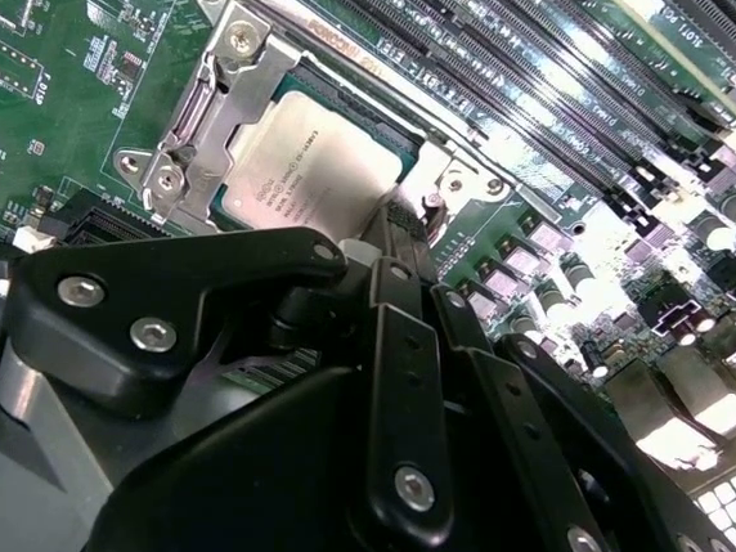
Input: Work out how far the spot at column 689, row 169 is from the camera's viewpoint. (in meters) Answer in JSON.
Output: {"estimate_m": 0.137}
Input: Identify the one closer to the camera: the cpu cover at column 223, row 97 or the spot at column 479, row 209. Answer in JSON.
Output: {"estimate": "cpu cover at column 223, row 97"}
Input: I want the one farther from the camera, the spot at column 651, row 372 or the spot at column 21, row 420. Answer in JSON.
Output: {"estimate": "spot at column 651, row 372"}
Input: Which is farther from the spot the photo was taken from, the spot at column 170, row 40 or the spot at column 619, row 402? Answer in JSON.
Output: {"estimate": "spot at column 619, row 402"}
